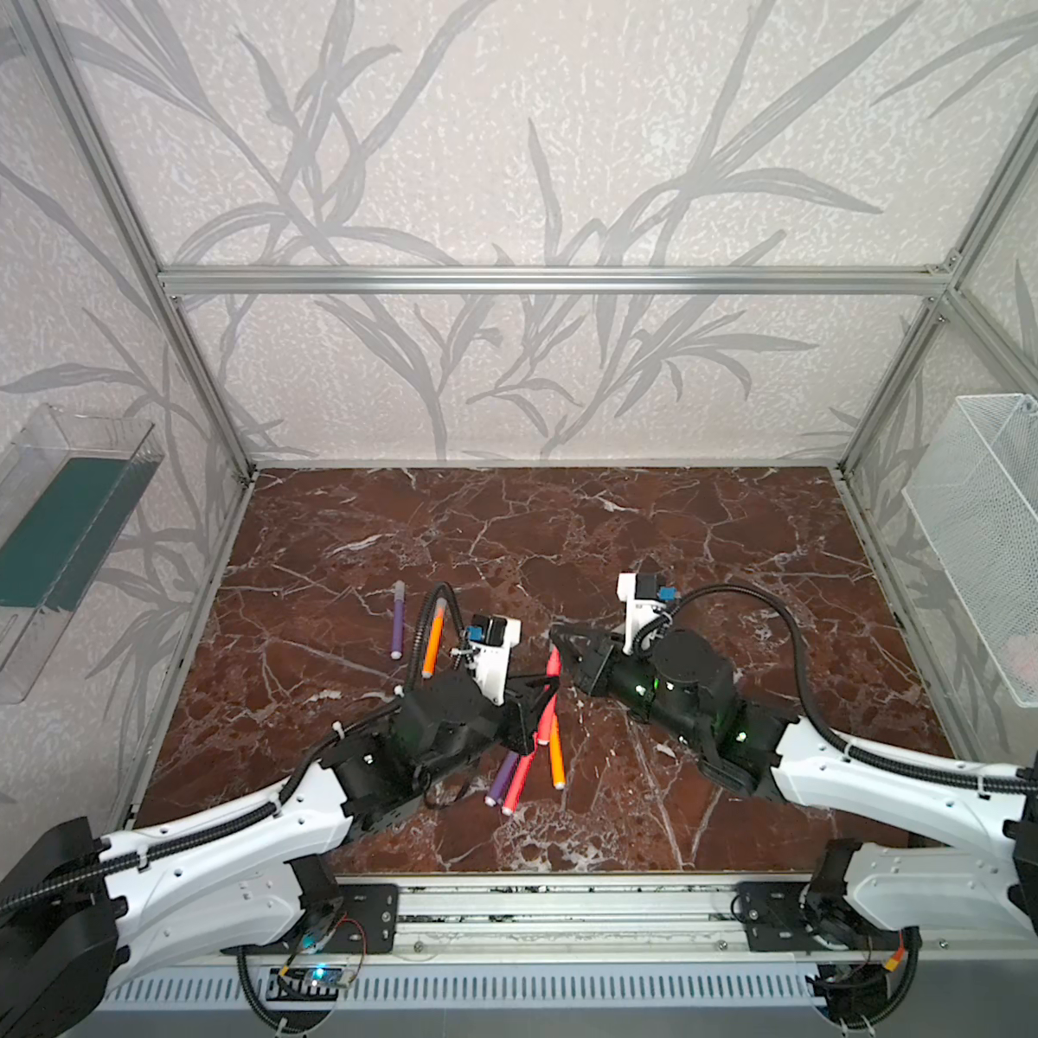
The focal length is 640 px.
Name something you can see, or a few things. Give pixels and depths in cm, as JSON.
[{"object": "purple highlighter pen", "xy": [397, 645], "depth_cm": 97.7}, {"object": "aluminium front rail", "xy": [440, 919], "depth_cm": 76.4}]
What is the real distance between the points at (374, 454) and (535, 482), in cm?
32.9
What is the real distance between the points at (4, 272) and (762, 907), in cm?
113.4
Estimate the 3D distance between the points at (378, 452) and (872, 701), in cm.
95.4
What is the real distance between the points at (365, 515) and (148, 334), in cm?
44.0
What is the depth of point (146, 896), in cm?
43.4
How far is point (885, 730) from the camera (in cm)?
90.7
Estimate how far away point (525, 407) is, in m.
1.180
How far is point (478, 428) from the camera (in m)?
1.222
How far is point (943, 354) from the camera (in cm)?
102.7
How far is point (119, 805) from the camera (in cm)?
88.4
